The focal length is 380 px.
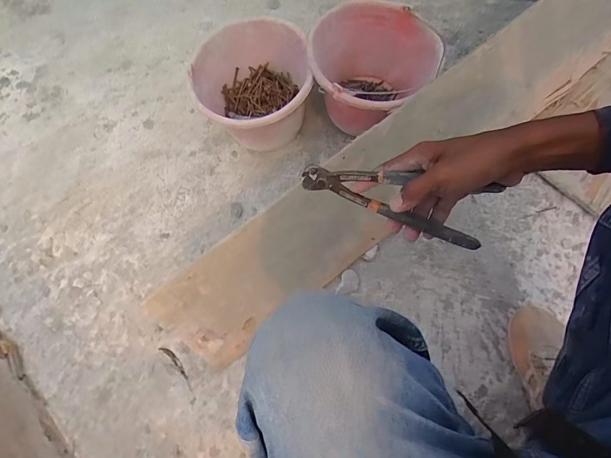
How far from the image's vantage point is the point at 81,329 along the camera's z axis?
0.695 metres

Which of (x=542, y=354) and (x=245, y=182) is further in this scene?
(x=245, y=182)

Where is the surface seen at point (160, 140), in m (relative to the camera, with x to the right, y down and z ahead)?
(-0.315, -0.192, 0.828)

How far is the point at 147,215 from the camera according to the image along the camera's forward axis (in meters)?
0.776

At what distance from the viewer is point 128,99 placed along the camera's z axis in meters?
0.863

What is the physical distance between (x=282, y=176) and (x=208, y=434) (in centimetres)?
48.9

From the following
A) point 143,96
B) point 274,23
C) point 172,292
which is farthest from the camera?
point 143,96

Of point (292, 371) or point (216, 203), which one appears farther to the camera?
point (216, 203)

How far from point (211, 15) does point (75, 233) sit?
0.593 m

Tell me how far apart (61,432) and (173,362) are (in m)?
0.200

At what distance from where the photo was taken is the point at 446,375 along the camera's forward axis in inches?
24.43

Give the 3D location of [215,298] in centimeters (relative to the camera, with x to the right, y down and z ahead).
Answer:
(-13.8, 10.7, 58.9)

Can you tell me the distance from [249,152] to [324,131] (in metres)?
0.168

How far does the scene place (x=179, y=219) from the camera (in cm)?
76.4

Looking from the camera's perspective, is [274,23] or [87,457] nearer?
[87,457]

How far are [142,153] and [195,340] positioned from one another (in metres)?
0.444

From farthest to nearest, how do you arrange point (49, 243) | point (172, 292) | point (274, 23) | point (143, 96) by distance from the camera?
point (143, 96), point (49, 243), point (274, 23), point (172, 292)

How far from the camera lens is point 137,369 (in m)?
0.666

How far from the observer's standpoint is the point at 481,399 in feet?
1.978

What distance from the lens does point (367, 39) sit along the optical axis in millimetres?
792

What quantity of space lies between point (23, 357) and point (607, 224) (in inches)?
35.06

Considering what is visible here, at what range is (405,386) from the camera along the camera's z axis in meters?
0.245

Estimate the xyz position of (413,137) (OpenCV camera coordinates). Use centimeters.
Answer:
(18.2, -15.3, 64.1)
